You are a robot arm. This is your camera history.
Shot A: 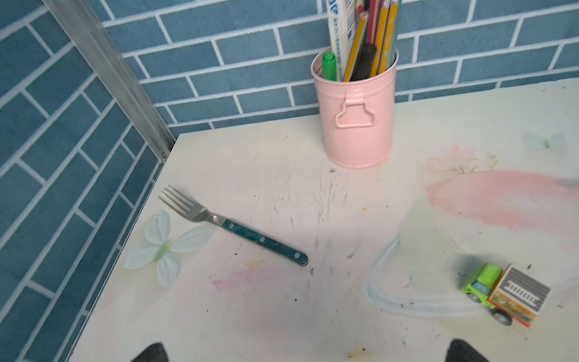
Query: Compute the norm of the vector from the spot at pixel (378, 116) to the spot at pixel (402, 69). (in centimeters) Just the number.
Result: 14.9
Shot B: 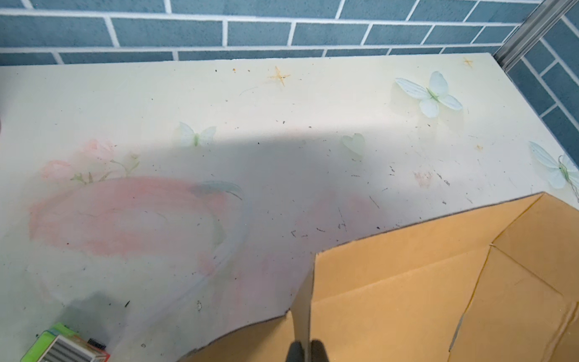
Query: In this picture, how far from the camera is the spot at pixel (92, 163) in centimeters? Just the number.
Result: 29.3
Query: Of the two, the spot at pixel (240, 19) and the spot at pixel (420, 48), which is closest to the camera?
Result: spot at pixel (240, 19)
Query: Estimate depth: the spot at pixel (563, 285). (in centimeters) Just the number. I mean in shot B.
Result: 15.8
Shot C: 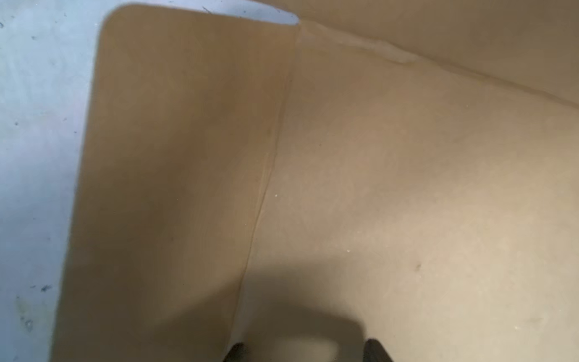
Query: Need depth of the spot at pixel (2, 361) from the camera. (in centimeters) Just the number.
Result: 11.0
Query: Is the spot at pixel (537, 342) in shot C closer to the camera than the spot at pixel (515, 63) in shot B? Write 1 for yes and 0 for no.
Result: 1
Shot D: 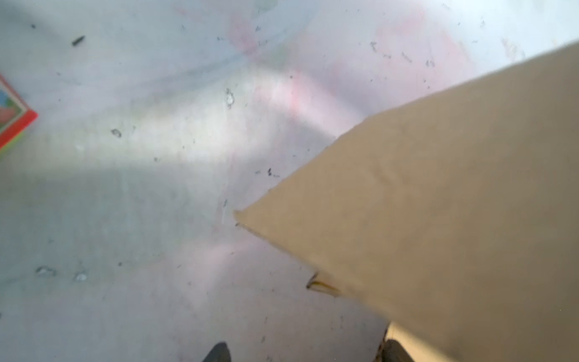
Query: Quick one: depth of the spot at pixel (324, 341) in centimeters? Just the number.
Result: 12.8
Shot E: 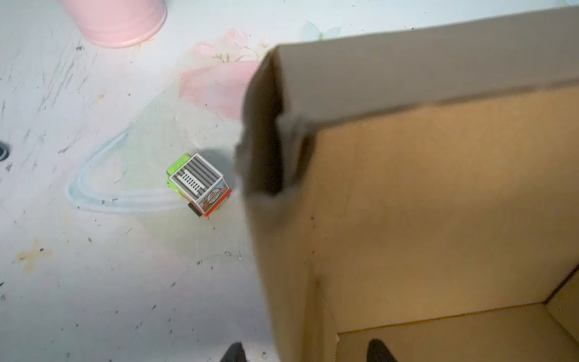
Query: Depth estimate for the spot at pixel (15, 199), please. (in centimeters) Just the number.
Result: 24.2
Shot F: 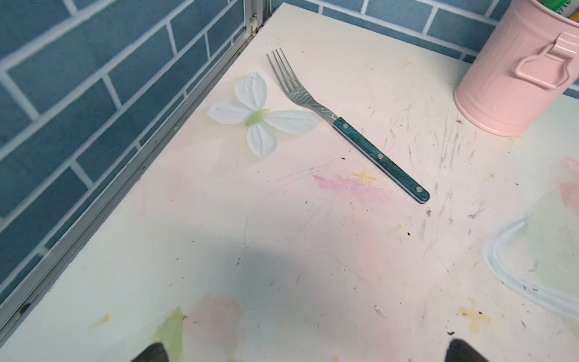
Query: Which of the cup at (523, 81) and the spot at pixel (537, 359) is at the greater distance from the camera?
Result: cup at (523, 81)
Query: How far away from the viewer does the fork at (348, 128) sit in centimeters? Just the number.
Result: 29.6
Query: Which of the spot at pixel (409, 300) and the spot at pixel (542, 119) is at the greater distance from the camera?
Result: spot at pixel (542, 119)
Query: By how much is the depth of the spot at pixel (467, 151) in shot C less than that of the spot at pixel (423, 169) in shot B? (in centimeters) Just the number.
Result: 28.1
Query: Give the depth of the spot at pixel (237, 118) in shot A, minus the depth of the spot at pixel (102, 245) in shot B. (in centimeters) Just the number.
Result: 25.8
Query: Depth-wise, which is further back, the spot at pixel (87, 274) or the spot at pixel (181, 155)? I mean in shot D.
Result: spot at pixel (181, 155)
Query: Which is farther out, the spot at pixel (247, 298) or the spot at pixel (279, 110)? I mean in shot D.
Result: spot at pixel (279, 110)
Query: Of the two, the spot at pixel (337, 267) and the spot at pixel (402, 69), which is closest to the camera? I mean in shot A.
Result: spot at pixel (337, 267)
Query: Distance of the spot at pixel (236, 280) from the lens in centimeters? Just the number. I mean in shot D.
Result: 11.7
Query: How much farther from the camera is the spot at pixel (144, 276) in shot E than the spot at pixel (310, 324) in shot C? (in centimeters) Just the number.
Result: 10.4
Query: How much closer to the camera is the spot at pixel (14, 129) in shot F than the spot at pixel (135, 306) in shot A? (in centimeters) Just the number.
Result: 11.7
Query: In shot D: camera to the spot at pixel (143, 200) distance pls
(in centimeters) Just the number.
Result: 10.9
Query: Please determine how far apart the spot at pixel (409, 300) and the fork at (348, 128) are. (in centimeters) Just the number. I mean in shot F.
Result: 16.4
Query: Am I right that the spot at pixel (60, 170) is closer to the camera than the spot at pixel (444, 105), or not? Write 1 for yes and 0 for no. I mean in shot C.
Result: 0
